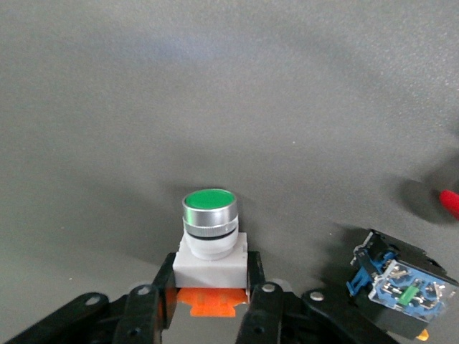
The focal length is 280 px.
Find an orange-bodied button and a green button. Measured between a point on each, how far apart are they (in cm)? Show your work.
Orange-bodied button: pixel (208, 301), depth ≈ 14.4 cm
Green button: pixel (209, 198), depth ≈ 13.9 cm
Difference in the image plane ≈ 5.4 cm
Depth difference = 14.4 - 13.9 = 0.5 cm
Distance = √(difference in the image plane² + depth difference²) = √(5.4² + 0.5²) = 5.4 cm
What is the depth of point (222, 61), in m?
0.129
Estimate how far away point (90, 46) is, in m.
0.133
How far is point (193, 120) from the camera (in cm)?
14.0
